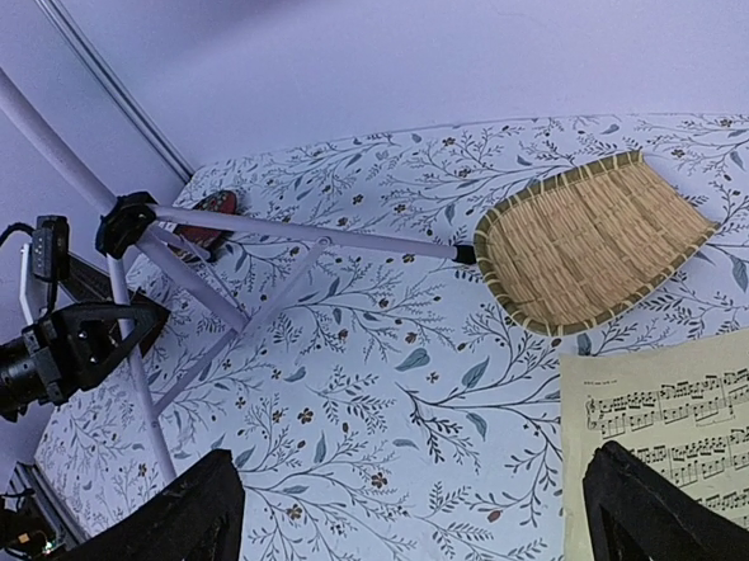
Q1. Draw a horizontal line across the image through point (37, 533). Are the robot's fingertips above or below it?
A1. Above

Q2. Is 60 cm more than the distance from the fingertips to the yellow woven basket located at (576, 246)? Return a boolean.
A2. True

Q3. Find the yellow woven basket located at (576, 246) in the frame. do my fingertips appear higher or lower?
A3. Lower

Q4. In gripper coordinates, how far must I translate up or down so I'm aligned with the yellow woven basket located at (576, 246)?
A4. Down by 7.2 cm

